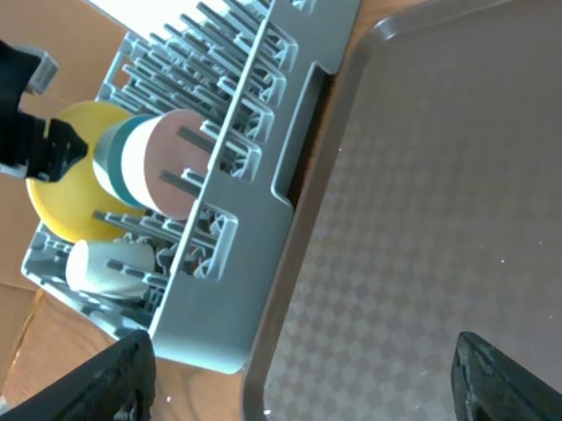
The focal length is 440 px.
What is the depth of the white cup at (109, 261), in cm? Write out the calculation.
True span ≈ 6.2 cm
Edges: (108, 295), (111, 243)
Span in pixels = √((111 - 108)² + (295 - 243)²) = 52 px
Distance = focal length × true span / span in pixels = 440 × 6.2 / 52 = 52.5 cm
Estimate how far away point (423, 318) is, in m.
0.296
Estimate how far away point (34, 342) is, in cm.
81.6
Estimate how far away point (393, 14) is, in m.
0.420
